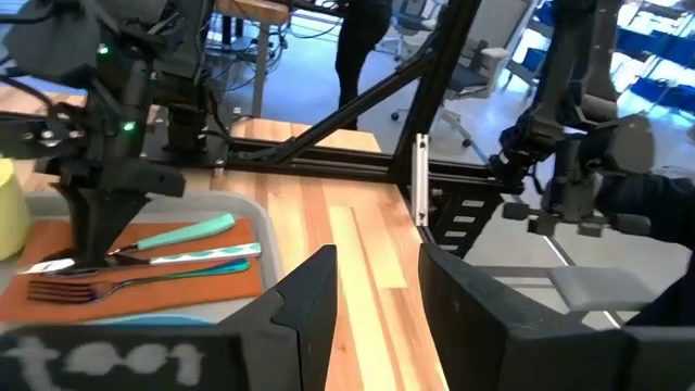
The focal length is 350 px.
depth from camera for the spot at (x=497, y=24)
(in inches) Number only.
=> 110.1
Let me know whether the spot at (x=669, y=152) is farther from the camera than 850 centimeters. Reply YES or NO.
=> NO
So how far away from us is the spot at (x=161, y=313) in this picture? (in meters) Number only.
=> 0.355
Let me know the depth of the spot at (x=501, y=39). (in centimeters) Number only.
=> 282.4
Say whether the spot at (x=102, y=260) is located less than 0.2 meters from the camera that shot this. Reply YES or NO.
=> NO
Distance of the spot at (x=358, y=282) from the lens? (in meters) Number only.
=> 0.451
